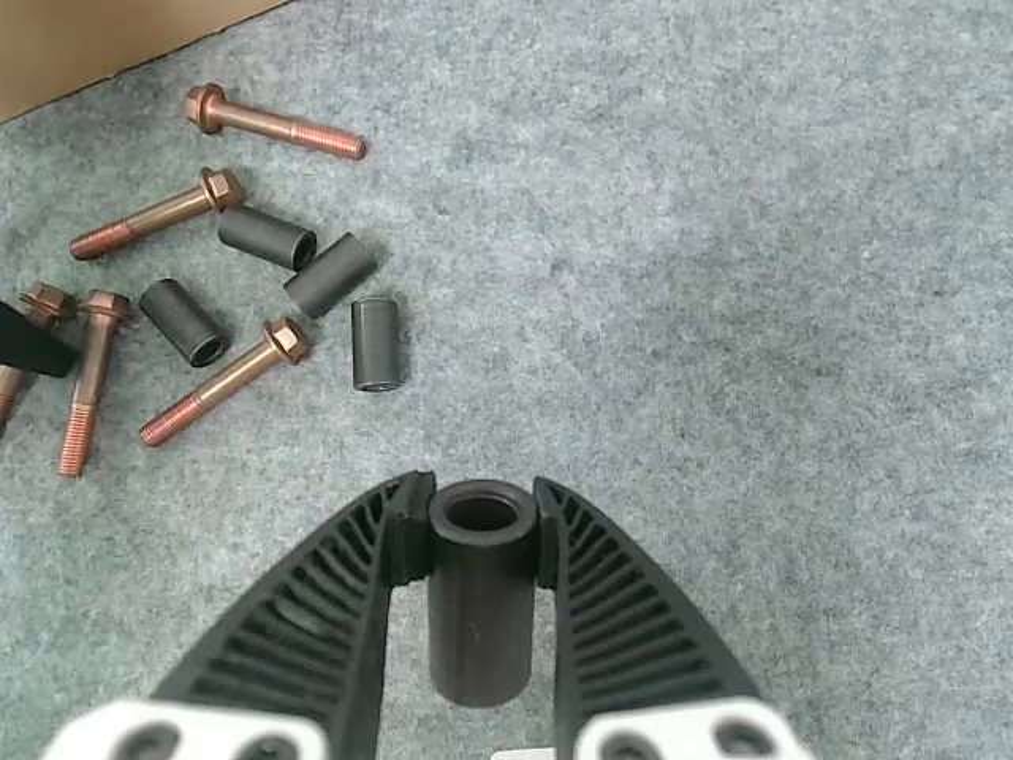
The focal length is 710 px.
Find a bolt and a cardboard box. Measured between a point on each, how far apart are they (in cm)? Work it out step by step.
Bolt: at (282, 341), depth ≈ 27.7 cm
Cardboard box: at (60, 46), depth ≈ 27.1 cm
Gap in the image plane ≈ 13.9 cm
Depth gap = 27.7 - 27.1 = 0.6 cm
Total distance = √(gap in the image plane² + depth gap²) = √(13.9² + 0.6²) = 13.9 cm
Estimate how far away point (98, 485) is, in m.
0.286
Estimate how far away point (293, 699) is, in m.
0.081
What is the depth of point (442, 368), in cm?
28.5
